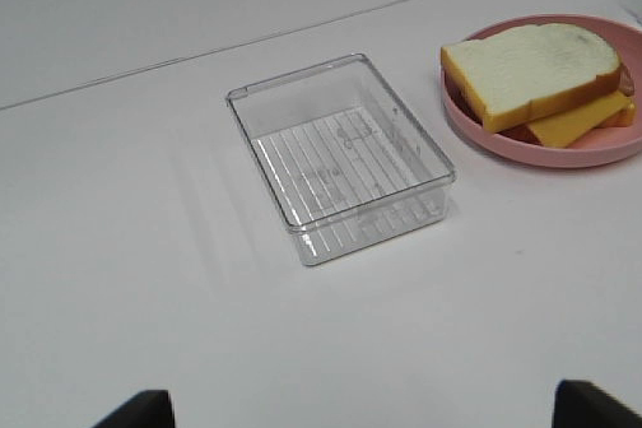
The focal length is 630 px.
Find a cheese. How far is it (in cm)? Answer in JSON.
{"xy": [561, 129], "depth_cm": 52.8}
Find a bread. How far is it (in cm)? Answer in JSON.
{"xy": [524, 74], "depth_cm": 53.2}
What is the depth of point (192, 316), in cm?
45.3
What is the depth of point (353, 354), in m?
0.422
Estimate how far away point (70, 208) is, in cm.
53.9
